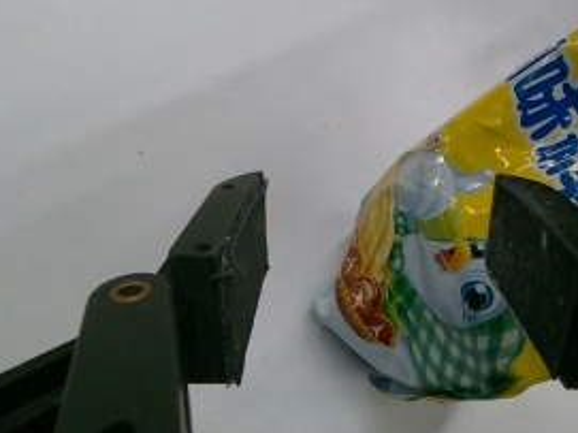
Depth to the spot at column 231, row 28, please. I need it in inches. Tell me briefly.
The spot at column 231, row 28 sits about 10.9 inches away.
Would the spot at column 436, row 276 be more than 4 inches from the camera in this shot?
yes
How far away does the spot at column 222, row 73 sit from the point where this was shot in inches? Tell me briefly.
The camera is 10.1 inches from the spot at column 222, row 73.
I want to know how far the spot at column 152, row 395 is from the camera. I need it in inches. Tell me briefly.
The depth is 2.1 inches.
